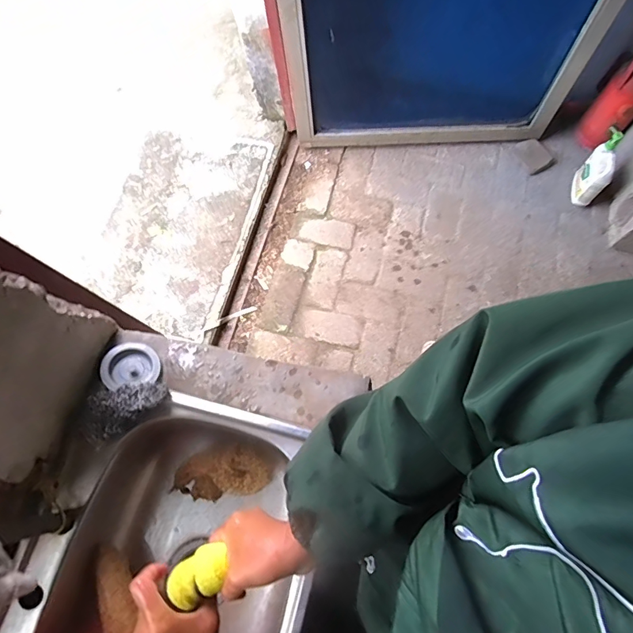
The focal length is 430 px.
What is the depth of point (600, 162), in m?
1.450
